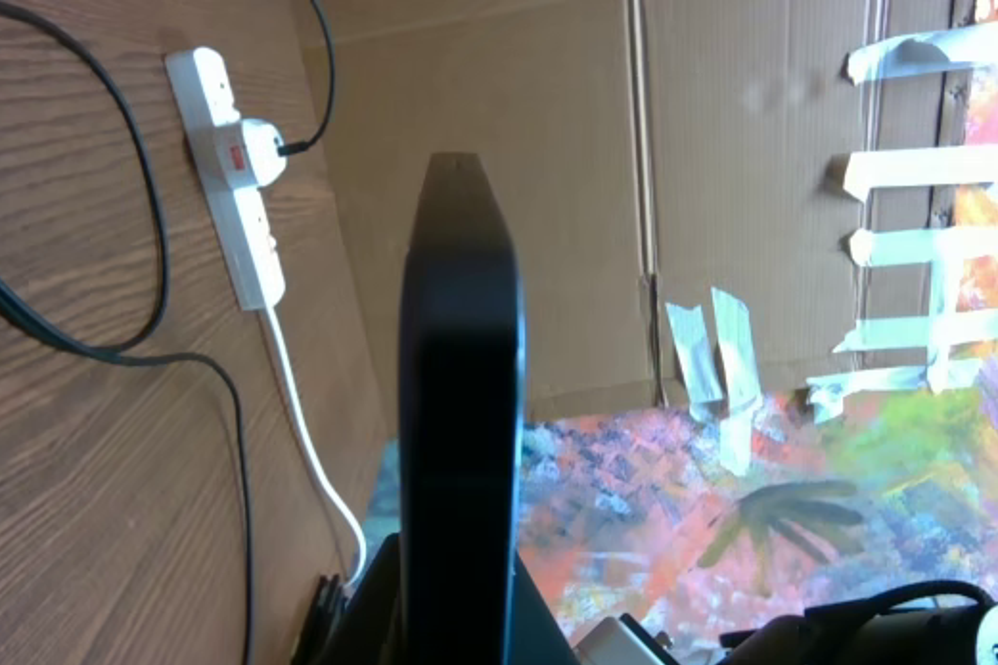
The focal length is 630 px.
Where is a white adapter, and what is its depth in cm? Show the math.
Location: (234, 144)
Endpoints: (207, 49), (282, 295)
Apparent span = √((282 - 207)² + (295 - 49)²) = 257 px
Physical span ≈ 20.4 cm
Depth = focal length × physical span / apparent span = 630 × 20.4 / 257 = 50.0 cm
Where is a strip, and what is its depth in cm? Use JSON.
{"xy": [975, 46], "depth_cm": 79.0}
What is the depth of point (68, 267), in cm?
32.8
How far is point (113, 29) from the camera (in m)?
0.400
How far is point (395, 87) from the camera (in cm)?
84.2
